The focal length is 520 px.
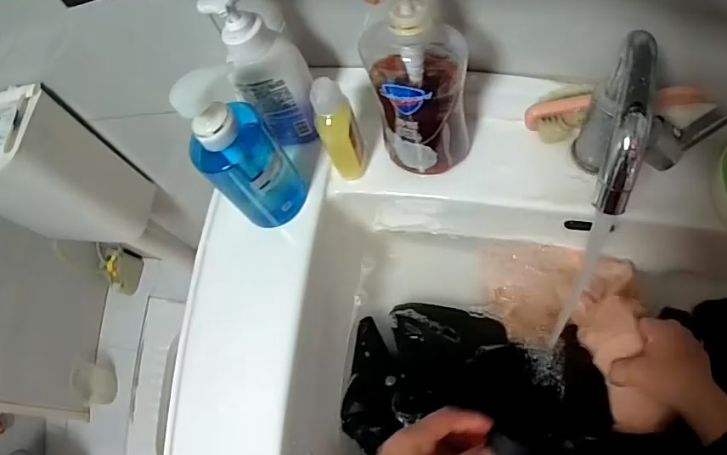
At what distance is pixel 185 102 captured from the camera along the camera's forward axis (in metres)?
0.368

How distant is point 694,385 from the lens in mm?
339

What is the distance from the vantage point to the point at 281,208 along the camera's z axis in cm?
49.4

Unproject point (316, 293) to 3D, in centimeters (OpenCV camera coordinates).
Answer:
(-4.7, 6.4, 51.4)

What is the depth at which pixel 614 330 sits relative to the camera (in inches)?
17.21

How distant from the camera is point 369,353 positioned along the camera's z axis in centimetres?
53.7

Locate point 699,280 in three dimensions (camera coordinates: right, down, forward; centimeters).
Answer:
(38.6, 5.4, 51.2)

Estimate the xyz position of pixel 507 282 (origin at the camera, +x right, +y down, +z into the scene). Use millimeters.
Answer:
(156, 59, 550)

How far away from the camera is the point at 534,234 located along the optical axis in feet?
1.739

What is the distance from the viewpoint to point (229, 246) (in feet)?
1.735

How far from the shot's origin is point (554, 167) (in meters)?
0.502

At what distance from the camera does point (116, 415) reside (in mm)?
1401
